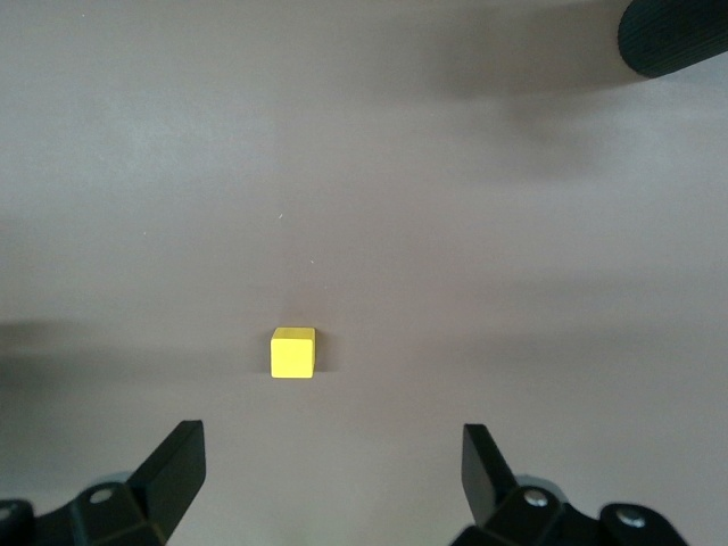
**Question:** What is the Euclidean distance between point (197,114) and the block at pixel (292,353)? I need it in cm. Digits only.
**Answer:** 31

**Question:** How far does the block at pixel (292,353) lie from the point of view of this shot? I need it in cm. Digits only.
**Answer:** 53

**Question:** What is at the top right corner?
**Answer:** A dark, ribbed cylindrical object

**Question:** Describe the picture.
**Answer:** A small yellow block sits on a plain grey surface in front of two black gripper fingers, with a dark ribbed object partly in view at the top right.

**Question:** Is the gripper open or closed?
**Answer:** The gripper is open.

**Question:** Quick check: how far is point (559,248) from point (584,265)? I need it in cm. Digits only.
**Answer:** 4

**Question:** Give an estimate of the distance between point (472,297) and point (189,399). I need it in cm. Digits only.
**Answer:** 40

